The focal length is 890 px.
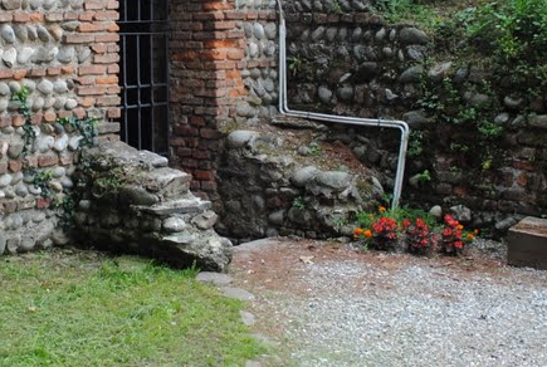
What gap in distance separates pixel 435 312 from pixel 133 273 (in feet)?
7.67

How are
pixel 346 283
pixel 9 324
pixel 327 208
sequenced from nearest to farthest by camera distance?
pixel 9 324, pixel 346 283, pixel 327 208

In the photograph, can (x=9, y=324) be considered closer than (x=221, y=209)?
Yes

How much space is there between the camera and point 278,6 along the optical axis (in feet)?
34.0

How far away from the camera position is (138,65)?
9695mm

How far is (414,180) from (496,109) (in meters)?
1.12

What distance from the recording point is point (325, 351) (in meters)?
6.03

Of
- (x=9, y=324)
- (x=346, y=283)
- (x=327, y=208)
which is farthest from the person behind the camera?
(x=327, y=208)

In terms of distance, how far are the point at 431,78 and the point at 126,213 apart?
3570 millimetres

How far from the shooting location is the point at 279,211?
9.30 meters

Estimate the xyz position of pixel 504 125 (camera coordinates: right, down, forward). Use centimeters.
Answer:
(219, -58, 896)

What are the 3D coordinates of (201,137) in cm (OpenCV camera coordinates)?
(-79, -50, 983)

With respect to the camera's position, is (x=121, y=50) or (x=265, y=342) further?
(x=121, y=50)

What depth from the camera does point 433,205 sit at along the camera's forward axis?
9466mm

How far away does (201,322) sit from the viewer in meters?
6.26

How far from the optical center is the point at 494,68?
355 inches

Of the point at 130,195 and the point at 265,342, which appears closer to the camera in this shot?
the point at 265,342

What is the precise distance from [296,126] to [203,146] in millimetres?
1139

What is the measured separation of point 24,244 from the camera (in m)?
7.82

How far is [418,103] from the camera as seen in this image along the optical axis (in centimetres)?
952

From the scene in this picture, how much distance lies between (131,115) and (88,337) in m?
4.34

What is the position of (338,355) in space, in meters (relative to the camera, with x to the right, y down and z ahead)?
(0.40, 1.10, 5.97)

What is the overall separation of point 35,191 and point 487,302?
3.88m
